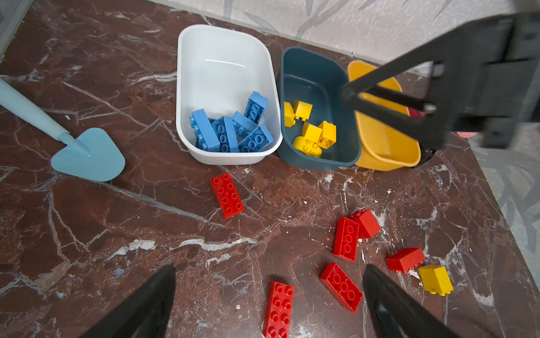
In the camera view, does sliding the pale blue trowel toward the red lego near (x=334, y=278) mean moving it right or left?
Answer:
right
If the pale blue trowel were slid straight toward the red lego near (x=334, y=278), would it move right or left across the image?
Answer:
right
